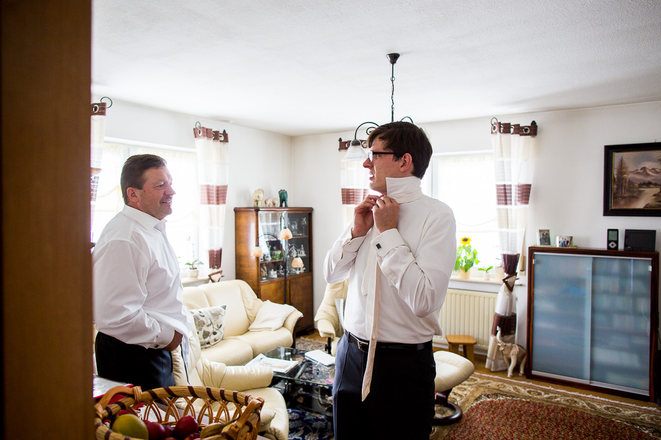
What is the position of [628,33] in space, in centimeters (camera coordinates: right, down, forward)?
(165, -103, 222)

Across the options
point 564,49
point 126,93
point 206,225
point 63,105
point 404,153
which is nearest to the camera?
point 63,105

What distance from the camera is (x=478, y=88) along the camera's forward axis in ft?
10.9

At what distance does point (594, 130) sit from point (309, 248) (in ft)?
11.6

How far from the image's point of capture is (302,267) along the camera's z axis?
5.38 m

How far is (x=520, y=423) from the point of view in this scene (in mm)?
3029

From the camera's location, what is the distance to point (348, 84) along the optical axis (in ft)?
10.6

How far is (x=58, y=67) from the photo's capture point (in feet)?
1.28

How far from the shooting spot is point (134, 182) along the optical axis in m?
1.67

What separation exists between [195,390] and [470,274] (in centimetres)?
404

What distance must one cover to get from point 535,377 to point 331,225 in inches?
114

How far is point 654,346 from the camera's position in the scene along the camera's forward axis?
3.45 meters

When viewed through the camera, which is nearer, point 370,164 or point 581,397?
point 370,164

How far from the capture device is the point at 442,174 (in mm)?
4820

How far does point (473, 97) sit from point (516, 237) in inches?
59.9

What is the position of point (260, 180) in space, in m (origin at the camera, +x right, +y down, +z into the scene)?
(-0.92, -0.52, 5.28)

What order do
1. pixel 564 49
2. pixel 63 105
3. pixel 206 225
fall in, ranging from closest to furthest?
pixel 63 105 → pixel 564 49 → pixel 206 225

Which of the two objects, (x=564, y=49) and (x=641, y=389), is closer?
(x=564, y=49)

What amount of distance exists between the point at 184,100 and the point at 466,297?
11.7 feet

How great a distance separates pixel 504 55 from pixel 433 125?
216 cm

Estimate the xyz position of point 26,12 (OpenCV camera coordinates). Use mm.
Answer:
(-281, -192, 372)

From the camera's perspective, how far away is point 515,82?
10.4 ft

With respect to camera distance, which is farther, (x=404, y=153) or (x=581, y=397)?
(x=581, y=397)
